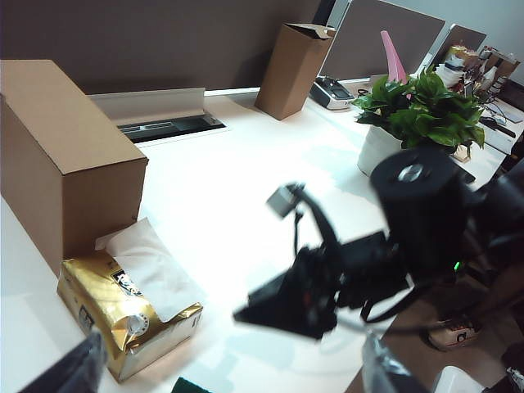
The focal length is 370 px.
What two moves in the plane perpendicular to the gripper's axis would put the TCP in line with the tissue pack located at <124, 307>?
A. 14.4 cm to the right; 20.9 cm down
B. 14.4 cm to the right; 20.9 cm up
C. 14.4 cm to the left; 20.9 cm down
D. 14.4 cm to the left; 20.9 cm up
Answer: C
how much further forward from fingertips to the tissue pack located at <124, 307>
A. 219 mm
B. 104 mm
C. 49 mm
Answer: A
